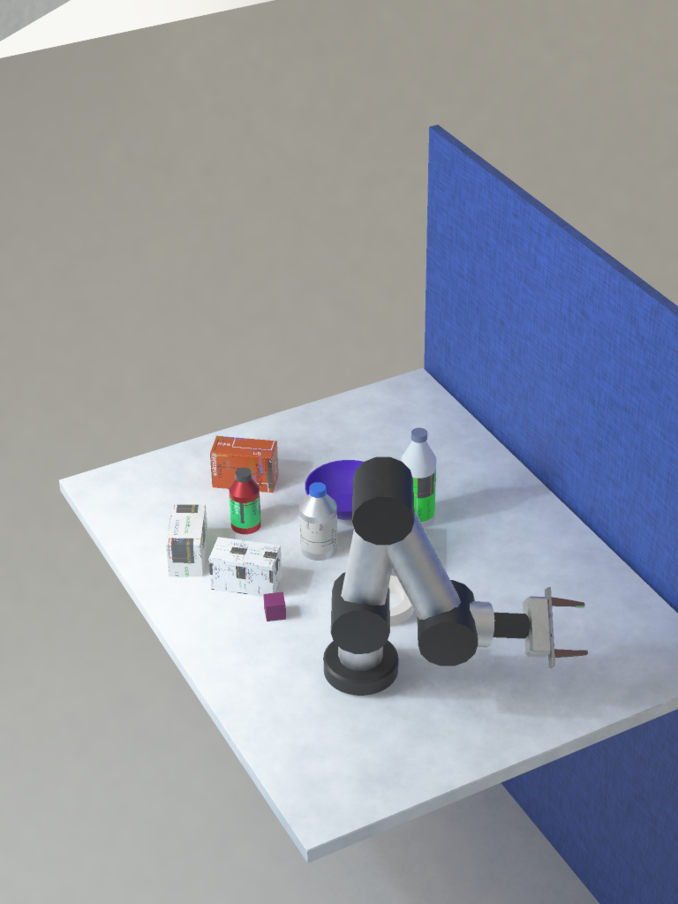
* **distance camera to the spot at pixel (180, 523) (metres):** 3.21
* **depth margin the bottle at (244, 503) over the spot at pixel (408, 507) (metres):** 0.54
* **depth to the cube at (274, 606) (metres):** 3.09
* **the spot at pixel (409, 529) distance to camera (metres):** 2.75
